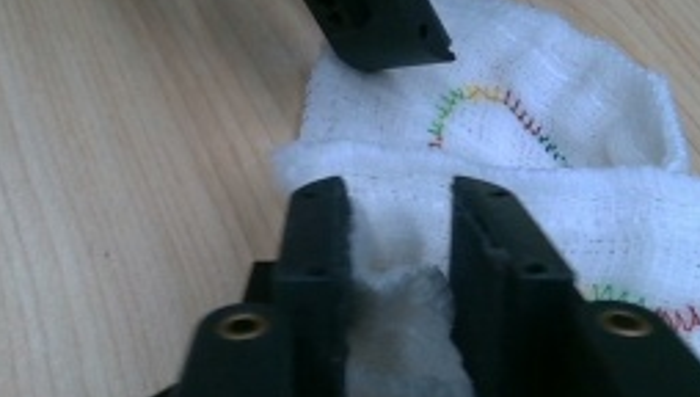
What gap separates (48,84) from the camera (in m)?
0.125

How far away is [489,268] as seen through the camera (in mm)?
73

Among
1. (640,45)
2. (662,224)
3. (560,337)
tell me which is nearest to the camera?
(560,337)

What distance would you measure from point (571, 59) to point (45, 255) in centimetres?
11.4

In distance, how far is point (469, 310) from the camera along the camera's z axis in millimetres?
78

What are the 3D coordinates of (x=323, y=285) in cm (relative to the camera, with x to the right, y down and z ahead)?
(-0.3, 1.0, 6.8)

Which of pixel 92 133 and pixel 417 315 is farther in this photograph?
pixel 92 133

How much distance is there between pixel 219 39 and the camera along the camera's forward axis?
0.136 meters

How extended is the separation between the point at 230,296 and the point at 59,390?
3.3 centimetres

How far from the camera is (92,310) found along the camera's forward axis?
0.360 feet

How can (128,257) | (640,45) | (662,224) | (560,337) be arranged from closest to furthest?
(560,337) → (662,224) → (128,257) → (640,45)

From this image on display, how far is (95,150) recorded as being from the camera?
0.121 meters

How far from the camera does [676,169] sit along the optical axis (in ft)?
0.355

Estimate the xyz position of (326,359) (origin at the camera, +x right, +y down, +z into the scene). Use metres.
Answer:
(-0.003, 0.018, 0.068)

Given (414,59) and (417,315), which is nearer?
(417,315)

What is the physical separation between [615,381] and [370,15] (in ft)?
0.252

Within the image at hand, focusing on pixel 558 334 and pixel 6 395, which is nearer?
pixel 558 334

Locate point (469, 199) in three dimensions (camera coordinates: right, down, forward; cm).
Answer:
(1.7, 0.0, 8.7)

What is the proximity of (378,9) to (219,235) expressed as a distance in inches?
2.10

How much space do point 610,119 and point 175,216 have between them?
3.50 inches

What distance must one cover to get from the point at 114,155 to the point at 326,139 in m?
0.044

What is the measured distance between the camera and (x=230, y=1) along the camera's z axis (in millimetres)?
141

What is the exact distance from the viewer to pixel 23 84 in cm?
12.4
